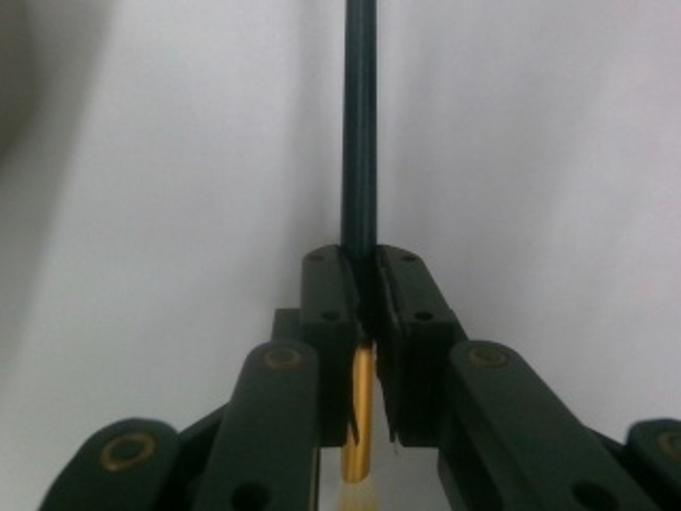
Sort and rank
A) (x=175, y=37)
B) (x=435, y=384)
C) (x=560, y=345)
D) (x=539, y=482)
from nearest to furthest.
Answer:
(x=539, y=482), (x=435, y=384), (x=175, y=37), (x=560, y=345)

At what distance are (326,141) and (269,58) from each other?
0.025 m

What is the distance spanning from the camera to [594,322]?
131mm

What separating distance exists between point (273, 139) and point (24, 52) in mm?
63

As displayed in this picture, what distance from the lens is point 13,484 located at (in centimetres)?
11.7

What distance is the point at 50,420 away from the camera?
116 mm

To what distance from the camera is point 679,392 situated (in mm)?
137

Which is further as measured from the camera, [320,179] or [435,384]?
[320,179]

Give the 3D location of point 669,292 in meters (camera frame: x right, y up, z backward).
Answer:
(0.091, -0.010, -0.133)

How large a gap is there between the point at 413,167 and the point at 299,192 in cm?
3.0

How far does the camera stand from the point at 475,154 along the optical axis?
4.80 inches

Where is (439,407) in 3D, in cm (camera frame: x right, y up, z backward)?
(1.6, -2.6, -7.9)

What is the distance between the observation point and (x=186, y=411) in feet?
0.395

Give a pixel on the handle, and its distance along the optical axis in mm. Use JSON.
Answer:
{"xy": [358, 128], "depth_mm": 88}

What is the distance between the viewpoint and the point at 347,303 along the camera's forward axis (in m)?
0.080

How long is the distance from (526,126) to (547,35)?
2.4 centimetres

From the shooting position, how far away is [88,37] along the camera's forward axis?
107 millimetres

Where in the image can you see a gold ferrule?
[362,416]
